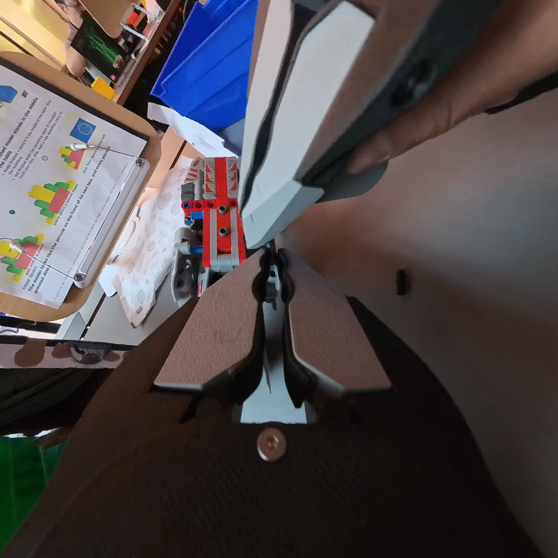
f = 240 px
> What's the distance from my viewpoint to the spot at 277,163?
I'd estimate 0.089 metres.
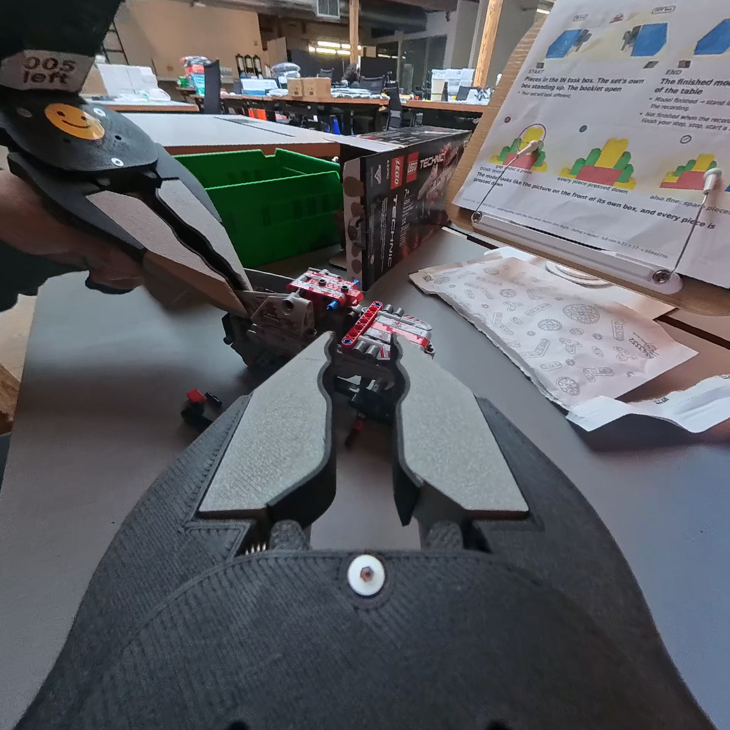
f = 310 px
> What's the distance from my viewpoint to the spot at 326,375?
I'd estimate 0.106 metres.
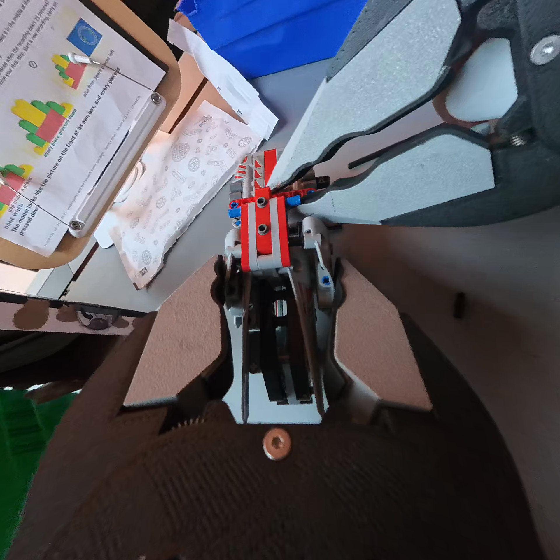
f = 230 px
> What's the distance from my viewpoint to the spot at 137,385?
I'd estimate 0.065 metres.
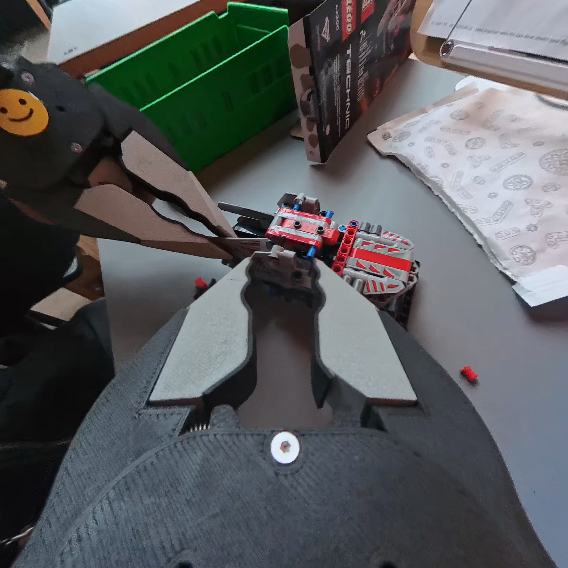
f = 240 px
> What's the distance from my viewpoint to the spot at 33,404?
I'd estimate 0.227 metres.
